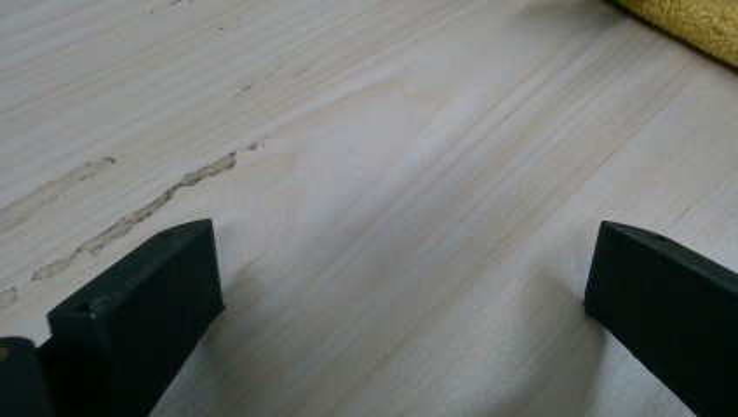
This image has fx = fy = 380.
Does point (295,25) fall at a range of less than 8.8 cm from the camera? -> No
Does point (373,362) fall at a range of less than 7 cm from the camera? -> No
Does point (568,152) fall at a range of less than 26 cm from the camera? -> Yes
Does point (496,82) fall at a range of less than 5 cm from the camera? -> No
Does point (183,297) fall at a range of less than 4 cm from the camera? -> No
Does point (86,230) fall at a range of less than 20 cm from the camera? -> Yes
